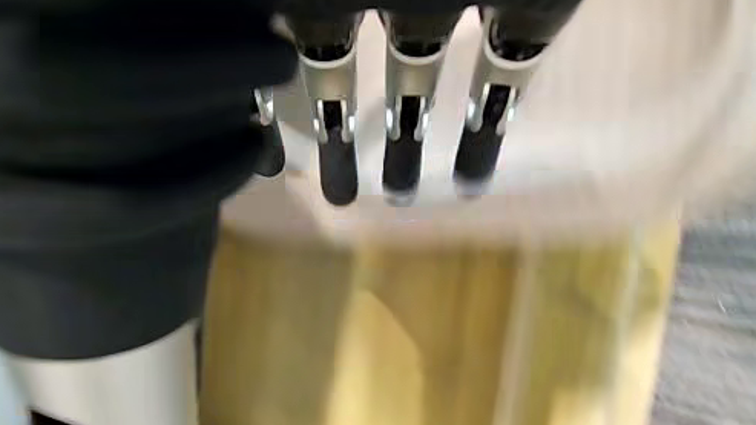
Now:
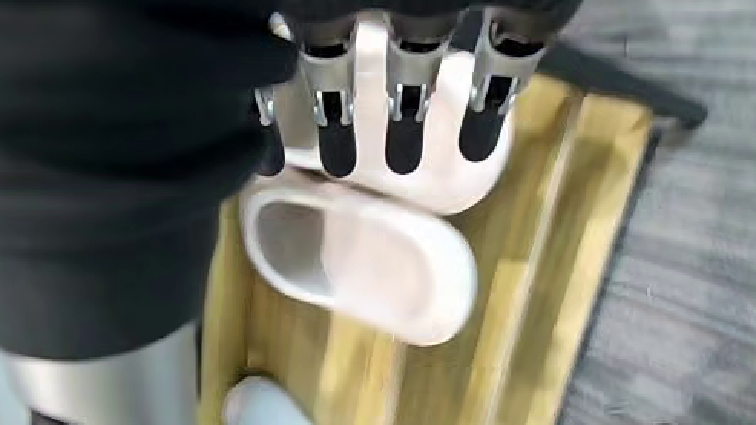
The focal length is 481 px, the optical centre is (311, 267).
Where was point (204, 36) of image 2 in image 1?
on the gripper
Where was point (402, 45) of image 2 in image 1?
on the gripper
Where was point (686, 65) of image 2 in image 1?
hidden
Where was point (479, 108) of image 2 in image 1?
on the gripper
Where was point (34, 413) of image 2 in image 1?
on the gripper
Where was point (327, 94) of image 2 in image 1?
on the gripper
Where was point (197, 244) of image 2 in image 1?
on the gripper
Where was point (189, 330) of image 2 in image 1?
on the gripper
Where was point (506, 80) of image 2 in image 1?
on the gripper
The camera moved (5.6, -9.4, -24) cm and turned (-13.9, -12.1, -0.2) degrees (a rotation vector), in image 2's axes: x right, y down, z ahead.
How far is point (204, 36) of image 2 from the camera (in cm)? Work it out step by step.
In image 1: it moves with the camera, so can't triangulate
Depth ≈ 4.9 cm
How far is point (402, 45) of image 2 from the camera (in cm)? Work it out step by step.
In image 1: it moves with the camera, so can't triangulate
Depth ≈ 12.7 cm
